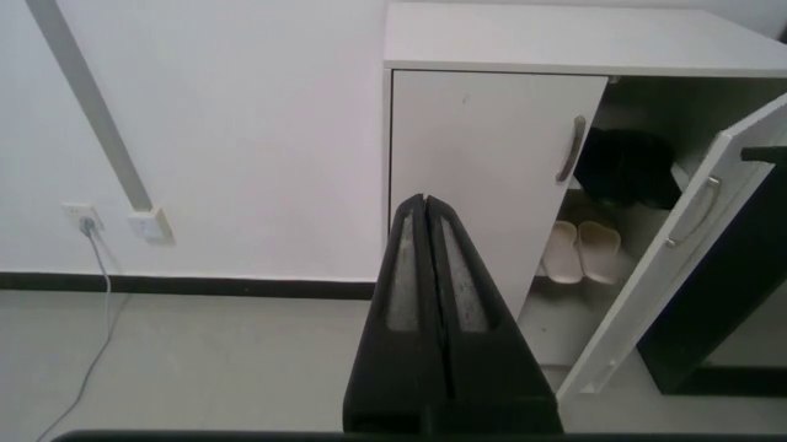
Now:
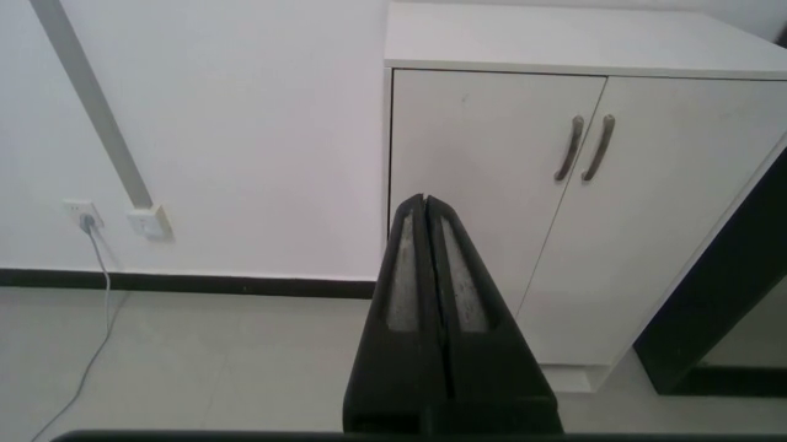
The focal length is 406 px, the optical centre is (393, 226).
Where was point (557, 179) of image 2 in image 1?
[559, 180]
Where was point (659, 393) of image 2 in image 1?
[662, 393]
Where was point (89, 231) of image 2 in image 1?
[88, 234]
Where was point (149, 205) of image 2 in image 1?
[149, 208]
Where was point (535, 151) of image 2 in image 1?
[537, 152]
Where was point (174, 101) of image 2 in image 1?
[172, 103]
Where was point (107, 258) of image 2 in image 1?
[107, 261]
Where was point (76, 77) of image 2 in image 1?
[74, 80]
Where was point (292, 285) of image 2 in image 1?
[292, 286]
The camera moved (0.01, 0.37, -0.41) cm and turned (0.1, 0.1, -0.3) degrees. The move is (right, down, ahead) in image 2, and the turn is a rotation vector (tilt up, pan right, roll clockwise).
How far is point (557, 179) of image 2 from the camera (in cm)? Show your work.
Same point in image 1: (559, 180)
Lens distortion: small
Without the rotation = (559, 180) rotated by (-0.1, -0.1, 0.3) degrees = (558, 182)
Shift in y = 182 − 179 = 3 px, too small to triangulate
Estimated depth ≈ 53.6 cm
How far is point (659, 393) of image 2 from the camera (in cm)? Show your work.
Same point in image 1: (662, 393)
Lens distortion: small
Without the rotation = (662, 393) rotated by (-0.1, -0.1, 0.3) degrees = (660, 395)
Shift in y = 395 − 393 = 2 px, too small to triangulate
Estimated depth ≈ 94.4 cm
